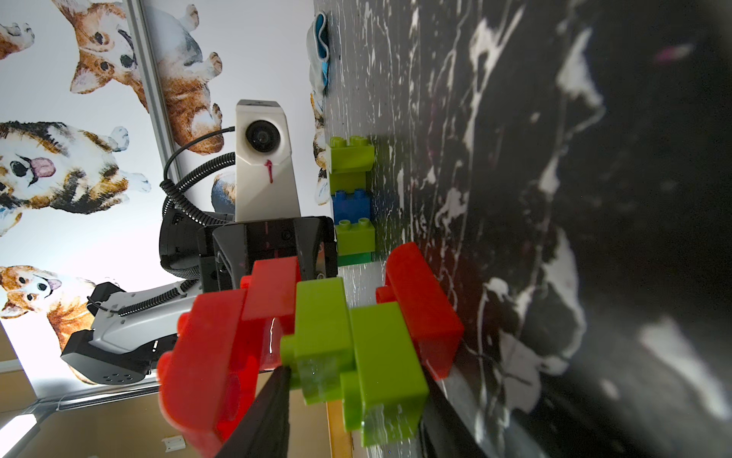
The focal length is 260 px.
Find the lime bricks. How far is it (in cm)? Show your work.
Pixel: (380, 356)
Opposite edges: (341, 380), (421, 368)
Apparent size = √((421 - 341)² + (380 - 368)²) = 81 px
Actual size ≈ 2.3 cm
Distance from the camera = focal length × actual size / apparent size = 260 × 2.3 / 81 = 7.4 cm
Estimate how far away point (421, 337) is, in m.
0.079
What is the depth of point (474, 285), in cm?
7.3
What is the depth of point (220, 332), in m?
0.091
